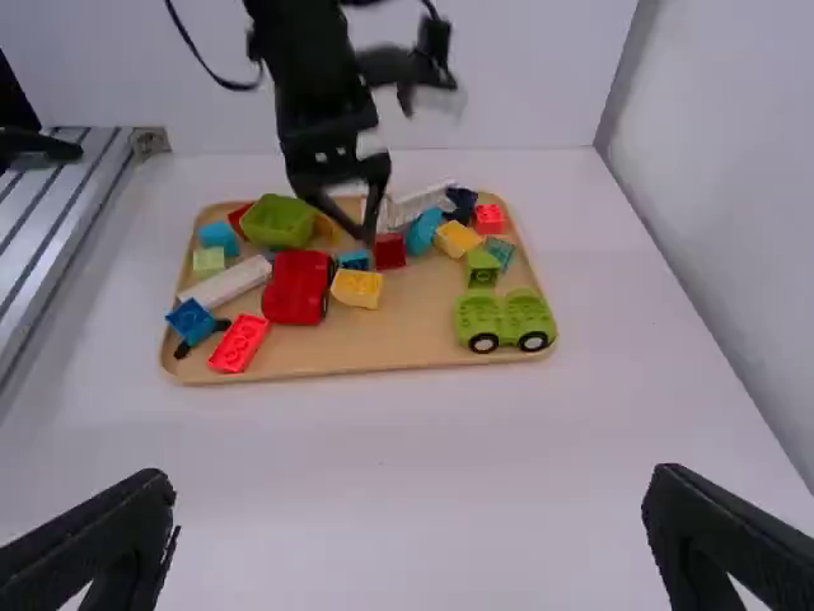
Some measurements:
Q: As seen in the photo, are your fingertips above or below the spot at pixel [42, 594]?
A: Above.
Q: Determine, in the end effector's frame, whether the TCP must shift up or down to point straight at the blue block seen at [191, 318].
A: Down.
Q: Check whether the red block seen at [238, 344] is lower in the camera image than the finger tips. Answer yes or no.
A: No.
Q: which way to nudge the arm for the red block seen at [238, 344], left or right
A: Left.
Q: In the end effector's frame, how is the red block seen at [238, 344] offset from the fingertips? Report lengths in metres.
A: Left by 0.160 m; down by 0.156 m; forward by 0.331 m.
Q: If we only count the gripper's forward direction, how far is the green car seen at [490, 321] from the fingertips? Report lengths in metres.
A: 0.354 m.
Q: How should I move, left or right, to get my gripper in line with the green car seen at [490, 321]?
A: Right.
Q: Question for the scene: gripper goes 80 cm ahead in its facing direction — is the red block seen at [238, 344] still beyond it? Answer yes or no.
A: No.
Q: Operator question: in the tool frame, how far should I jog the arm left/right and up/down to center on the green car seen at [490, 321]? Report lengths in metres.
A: Right by 0.075 m; down by 0.143 m.
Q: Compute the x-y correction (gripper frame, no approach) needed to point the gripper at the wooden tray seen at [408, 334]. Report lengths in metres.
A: Left by 0.002 m; down by 0.164 m.
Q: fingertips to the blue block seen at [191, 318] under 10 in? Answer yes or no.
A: No.
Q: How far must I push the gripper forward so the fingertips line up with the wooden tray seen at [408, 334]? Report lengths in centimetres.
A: 36.6 cm.
